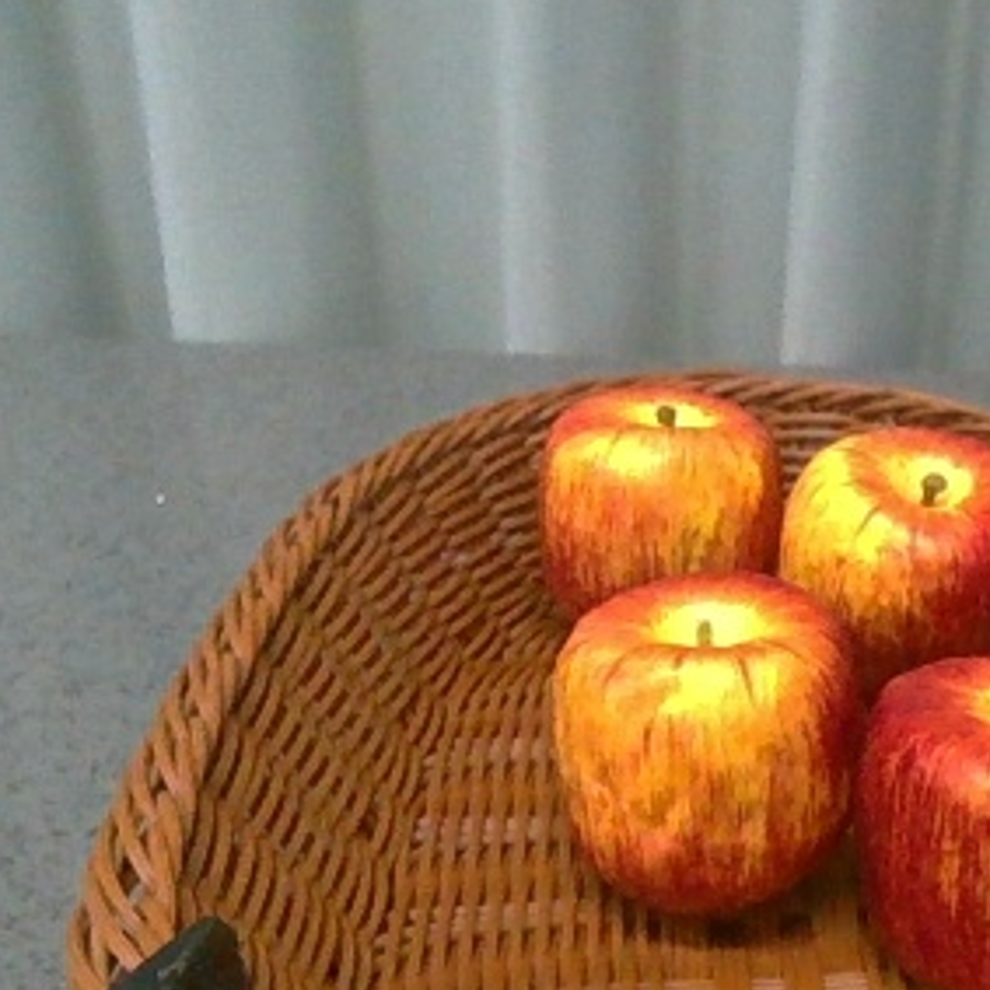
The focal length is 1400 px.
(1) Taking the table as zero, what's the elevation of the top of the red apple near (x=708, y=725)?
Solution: About 0.074 meters.
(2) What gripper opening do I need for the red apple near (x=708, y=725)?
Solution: About 0.062 meters.
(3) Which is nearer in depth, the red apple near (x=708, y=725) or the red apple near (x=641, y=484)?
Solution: The red apple near (x=708, y=725).
